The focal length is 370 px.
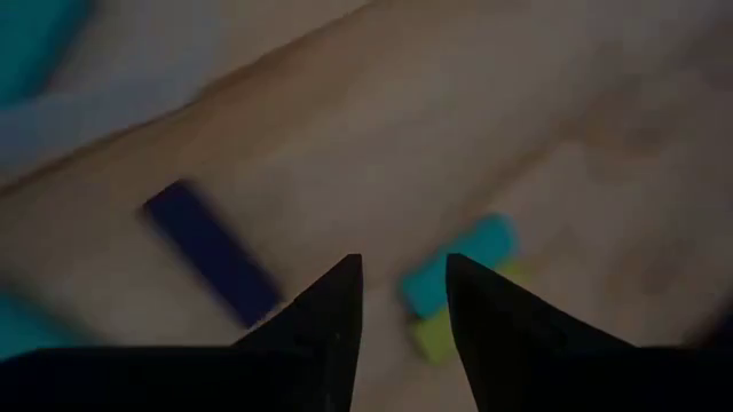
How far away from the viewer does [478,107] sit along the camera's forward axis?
0.794 feet

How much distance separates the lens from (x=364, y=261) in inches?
8.56

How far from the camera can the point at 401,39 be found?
0.225 meters

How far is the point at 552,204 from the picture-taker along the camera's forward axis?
0.857ft

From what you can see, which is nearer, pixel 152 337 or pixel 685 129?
pixel 152 337

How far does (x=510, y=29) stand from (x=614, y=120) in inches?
4.36

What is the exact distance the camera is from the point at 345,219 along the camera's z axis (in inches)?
8.42

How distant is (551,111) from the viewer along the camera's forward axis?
0.856 ft

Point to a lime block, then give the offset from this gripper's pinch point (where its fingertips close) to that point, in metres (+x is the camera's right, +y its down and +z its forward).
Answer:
(441, 335), offset (0.033, 0.056, 0.110)

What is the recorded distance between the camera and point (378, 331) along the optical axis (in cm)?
22.0

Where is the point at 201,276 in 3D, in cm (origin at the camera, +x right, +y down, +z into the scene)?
(-8.6, 3.4, 18.8)

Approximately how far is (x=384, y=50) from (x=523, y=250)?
0.524ft

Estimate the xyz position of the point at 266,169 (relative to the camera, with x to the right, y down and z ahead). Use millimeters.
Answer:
(-55, -21, 200)

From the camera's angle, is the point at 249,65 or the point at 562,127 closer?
the point at 249,65

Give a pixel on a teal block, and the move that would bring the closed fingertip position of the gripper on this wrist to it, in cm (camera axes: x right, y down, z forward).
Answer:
(487, 242), offset (6.2, 0.1, 11.7)

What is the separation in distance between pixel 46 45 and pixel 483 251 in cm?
24.0

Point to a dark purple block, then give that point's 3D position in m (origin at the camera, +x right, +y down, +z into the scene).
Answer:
(212,252), at (-0.080, 0.022, 0.190)

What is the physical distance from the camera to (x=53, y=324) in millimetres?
168

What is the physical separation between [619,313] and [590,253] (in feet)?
0.182
